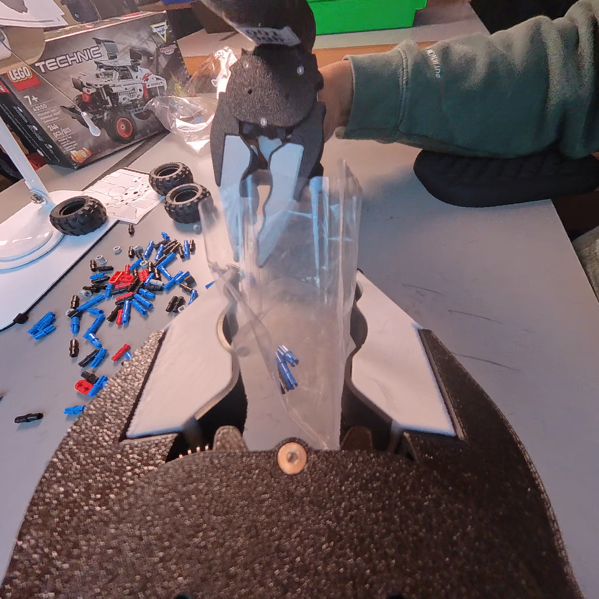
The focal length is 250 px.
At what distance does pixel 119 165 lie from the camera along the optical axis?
420mm

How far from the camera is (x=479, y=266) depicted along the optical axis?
225 millimetres

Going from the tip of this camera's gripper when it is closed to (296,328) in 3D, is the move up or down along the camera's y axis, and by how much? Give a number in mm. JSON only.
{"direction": "down", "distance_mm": 27}

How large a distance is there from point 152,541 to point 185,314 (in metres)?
0.070

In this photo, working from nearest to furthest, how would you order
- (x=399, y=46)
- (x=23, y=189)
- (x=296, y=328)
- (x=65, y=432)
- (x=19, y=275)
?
(x=296, y=328)
(x=65, y=432)
(x=399, y=46)
(x=19, y=275)
(x=23, y=189)

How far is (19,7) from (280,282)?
374 mm

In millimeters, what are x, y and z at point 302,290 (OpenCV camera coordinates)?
(1, -5, 124)

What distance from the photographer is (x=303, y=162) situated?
199mm

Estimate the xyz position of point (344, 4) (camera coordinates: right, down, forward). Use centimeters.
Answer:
(9.2, -60.9, 51.9)

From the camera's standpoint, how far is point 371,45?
472mm

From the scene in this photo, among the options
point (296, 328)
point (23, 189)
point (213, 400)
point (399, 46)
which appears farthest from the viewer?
point (23, 189)

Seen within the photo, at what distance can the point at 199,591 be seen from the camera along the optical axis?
37mm

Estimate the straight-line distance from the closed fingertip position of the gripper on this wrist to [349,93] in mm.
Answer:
211

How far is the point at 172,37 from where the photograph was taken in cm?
42.9

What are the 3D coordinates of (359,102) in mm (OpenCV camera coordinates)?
(59, -191, 244)

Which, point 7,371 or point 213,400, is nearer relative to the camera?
point 213,400

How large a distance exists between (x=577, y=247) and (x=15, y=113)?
0.743 metres

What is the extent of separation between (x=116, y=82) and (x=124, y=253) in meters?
0.334

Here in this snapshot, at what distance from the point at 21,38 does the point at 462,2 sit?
92.9 cm

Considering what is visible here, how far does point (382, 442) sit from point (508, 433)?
1.17 inches

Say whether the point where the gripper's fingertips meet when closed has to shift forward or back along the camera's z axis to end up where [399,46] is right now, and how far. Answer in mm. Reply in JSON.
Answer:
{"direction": "forward", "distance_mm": 88}

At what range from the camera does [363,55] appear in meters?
0.239

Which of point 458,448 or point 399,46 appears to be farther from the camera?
point 399,46

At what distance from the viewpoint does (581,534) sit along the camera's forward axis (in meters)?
0.123

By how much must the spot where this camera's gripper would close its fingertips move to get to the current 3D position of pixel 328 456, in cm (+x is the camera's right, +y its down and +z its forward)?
(0.6, 4.8, -9.9)

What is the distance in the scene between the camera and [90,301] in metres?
0.241
